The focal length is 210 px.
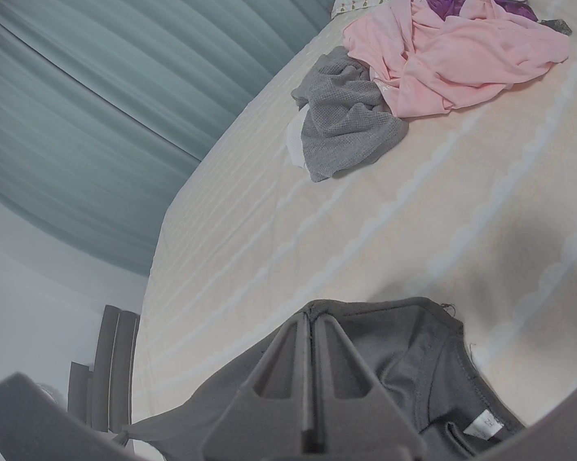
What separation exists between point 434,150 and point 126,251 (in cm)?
260.5

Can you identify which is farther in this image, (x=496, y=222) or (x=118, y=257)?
(x=118, y=257)

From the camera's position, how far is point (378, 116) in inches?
8.30

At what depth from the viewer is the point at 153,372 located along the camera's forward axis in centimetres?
50.1

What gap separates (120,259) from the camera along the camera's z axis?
2.03m

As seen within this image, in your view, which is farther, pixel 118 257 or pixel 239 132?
pixel 118 257

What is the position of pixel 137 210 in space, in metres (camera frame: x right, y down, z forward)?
(-1.319, -0.147, 1.633)

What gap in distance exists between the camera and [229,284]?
0.37m

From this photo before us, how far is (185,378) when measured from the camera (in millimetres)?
365

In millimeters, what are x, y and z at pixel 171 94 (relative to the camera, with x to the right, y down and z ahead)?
(-757, -827, 1073)

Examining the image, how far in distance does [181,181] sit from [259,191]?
1358 millimetres

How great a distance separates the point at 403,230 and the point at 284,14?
56.51 inches

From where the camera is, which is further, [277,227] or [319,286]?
[277,227]

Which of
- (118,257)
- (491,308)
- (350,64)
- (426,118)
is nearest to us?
(491,308)

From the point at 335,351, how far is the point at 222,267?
378mm

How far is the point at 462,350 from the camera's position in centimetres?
11.2

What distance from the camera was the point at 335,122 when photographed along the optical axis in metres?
0.24

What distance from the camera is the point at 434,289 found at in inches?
5.84

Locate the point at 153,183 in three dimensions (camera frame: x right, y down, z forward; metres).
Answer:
(-1.065, -0.341, 1.486)

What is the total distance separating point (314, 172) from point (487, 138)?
21.3 cm

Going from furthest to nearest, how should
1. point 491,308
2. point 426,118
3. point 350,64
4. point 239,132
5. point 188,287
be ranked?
1. point 239,132
2. point 188,287
3. point 350,64
4. point 426,118
5. point 491,308

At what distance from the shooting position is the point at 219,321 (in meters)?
0.35

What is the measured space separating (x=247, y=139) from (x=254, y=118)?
137 millimetres
